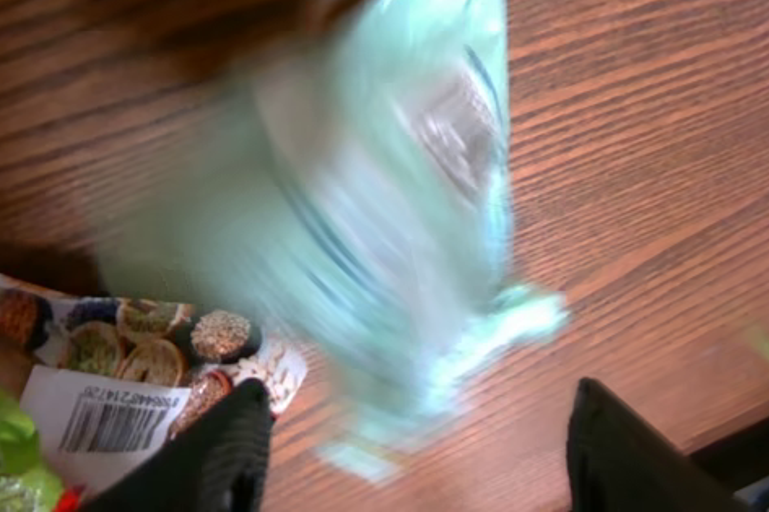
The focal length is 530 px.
Prompt: how much to move the arm left or right and up or down so it lines up with the white barcode label at [104, 416]
No need to be exact.
Response: Move 3 inches to the left and 1 inch down to align with the white barcode label at [104, 416].

Prompt: Where along the depth axis is the white barcode label at [104, 416], counting from the camera? No need to be exact.
Response: I'd estimate 5 inches.

